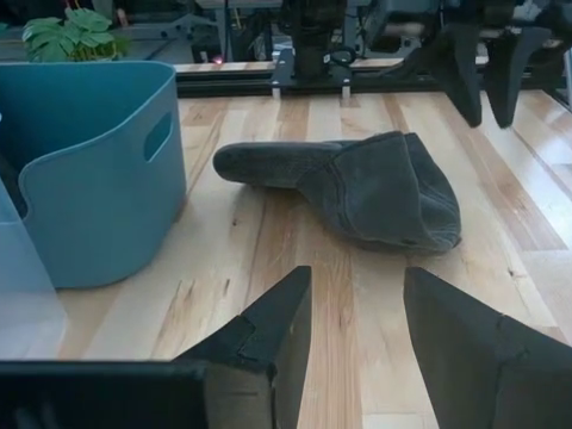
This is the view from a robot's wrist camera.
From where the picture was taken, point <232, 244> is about 335 mm away.
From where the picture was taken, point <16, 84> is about 371 mm away.
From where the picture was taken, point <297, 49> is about 584 mm away.
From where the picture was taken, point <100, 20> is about 535 mm away.
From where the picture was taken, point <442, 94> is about 574 mm away.
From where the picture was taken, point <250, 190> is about 400 mm away.
